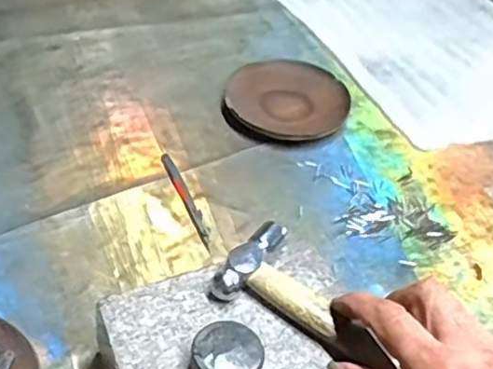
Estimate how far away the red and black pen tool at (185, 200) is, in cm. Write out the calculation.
Opposite edges: (161, 155), (210, 250)
Real size across the view ≈ 8.6 cm
Size in pixels = √((210 - 161)² + (250 - 155)²) = 107 px
Focal length ≈ 620 px
Depth = focal length · real size / size in pixels = 620 · 8.6 / 107 = 49.8 cm
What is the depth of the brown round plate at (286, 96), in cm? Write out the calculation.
Opposite edges: (223, 93), (350, 108)
Real size across the view ≈ 12.1 cm
Size in pixels = √((350 - 223)² + (108 - 93)²) = 128 px
Depth = focal length · real size / size in pixels = 620 · 12.1 / 128 = 58.6 cm
